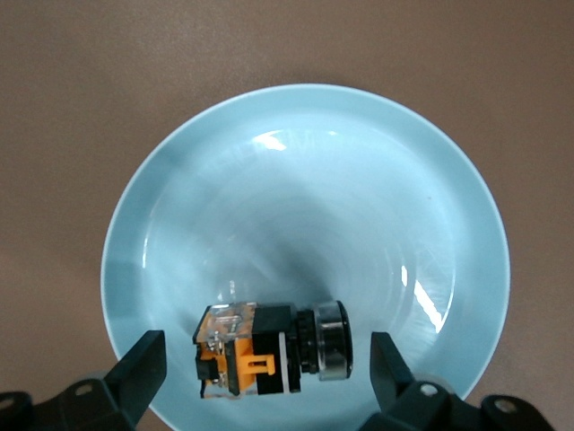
> Is the camera more than 400mm away from the surface at (x=308, y=257)?
1. Yes 2. No
2
> depth of the surface at (x=35, y=16)
1. 154mm 2. 37mm 3. 18mm 4. 76mm
1
> Need depth of the surface at (x=312, y=294) from the camera.
1. 303mm 2. 60mm 3. 103mm 4. 177mm
4
> Tell me how far into the scene the surface at (x=13, y=278) sits, measured from the camera.
1. 174mm 2. 313mm
1
> Where along the depth axis is the surface at (x=37, y=355), counting from the camera?
1. 181mm 2. 123mm 3. 83mm 4. 266mm
1
> How far into the scene is the surface at (x=321, y=218), counting from the camera?
1. 294mm 2. 97mm 3. 55mm 4. 169mm
4
> Give me the direct distance from the surface at (x=312, y=294) to the surface at (x=35, y=16).
1. 267mm 2. 180mm
2
> How far is the surface at (x=225, y=217) from where the picture was taken?
1. 103mm 2. 272mm 3. 441mm 4. 168mm
4
